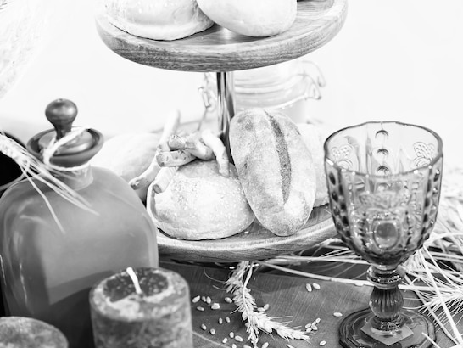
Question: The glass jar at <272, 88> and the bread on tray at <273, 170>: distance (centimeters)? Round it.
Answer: 27cm.

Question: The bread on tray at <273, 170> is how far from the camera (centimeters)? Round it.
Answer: 116cm.

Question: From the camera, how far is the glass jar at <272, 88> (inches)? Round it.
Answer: 55in.

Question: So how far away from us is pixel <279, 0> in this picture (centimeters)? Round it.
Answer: 110cm.

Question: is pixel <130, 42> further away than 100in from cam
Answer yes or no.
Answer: No.

